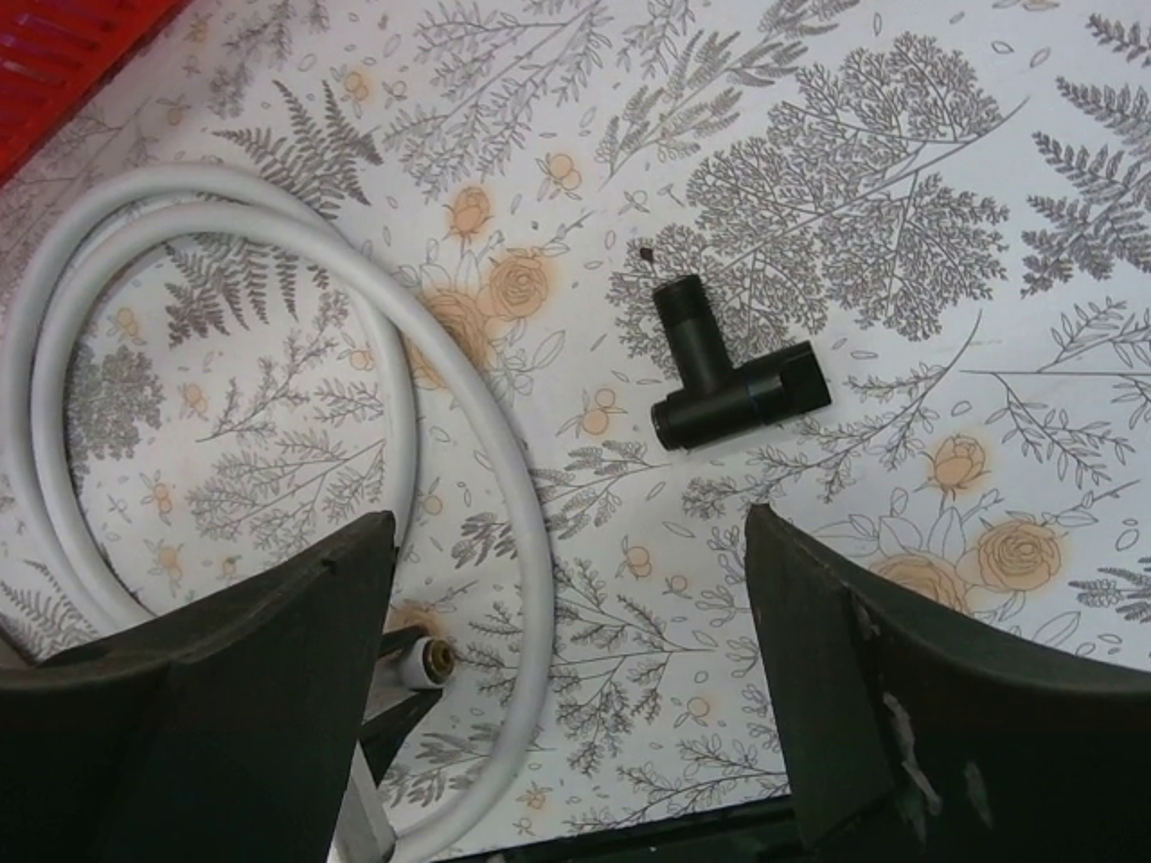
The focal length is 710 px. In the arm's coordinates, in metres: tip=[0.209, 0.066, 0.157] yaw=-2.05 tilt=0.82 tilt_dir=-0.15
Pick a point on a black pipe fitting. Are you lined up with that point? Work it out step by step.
Black pipe fitting: at (725, 400)
Where the gripper would land, going straight down: (686, 453)
Offset right in the image ≈ 0.016 m
Offset up in the image ≈ 0.021 m
Image right, in the arm's axes = (cos(yaw), sin(yaw)) = (cos(-2.05), sin(-2.05)) = (-0.461, -0.887)
Image up, in the arm's axes = (-sin(yaw), cos(yaw)) = (0.887, -0.461)
Move = offset right * image right + offset up * image up = 0.016 * (-0.461, -0.887) + 0.021 * (0.887, -0.461) = (0.011, -0.024) m
Goal = tip + move = (0.209, 0.066) + (0.011, -0.024) = (0.220, 0.042) m
Distance to move = sqrt(0.011^2 + (-0.024)^2) = 0.026 m
Lined up (within 0.02 m)? 0.026 >= 0.02, so no
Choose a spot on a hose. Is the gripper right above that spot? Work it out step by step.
Hose: at (54, 301)
Where the gripper would land, going straight down: (686, 453)
Offset right in the image ≈ -0.354 m
Offset up in the image ≈ 0.068 m
Image right, in the arm's axes = (cos(yaw), sin(yaw)) = (cos(-2.05), sin(-2.05)) = (-0.461, -0.887)
Image up, in the arm's axes = (-sin(yaw), cos(yaw)) = (0.887, -0.461)
Move = offset right * image right + offset up * image up = -0.354 * (-0.461, -0.887) + 0.068 * (0.887, -0.461) = (0.224, 0.283) m
Goal = tip + move = (0.209, 0.066) + (0.224, 0.283) = (0.433, 0.349) m
Distance to move = sqrt(0.224^2 + 0.283^2) = 0.361 m
Lined up (within 0.02 m)? 0.361 >= 0.02, so no
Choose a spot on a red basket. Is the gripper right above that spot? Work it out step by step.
Red basket: at (62, 45)
Where the gripper would land, going straight down: (686, 453)
Offset right in the image ≈ -0.289 m
Offset up in the image ≈ 0.180 m
Image right, in the arm's axes = (cos(yaw), sin(yaw)) = (cos(-2.05), sin(-2.05)) = (-0.461, -0.887)
Image up, in the arm's axes = (-sin(yaw), cos(yaw)) = (0.887, -0.461)
Move = offset right * image right + offset up * image up = -0.289 * (-0.461, -0.887) + 0.180 * (0.887, -0.461) = (0.293, 0.173) m
Goal = tip + move = (0.209, 0.066) + (0.293, 0.173) = (0.502, 0.239) m
Distance to move = sqrt(0.293^2 + 0.173^2) = 0.340 m
Lined up (within 0.02 m)? 0.340 >= 0.02, so no
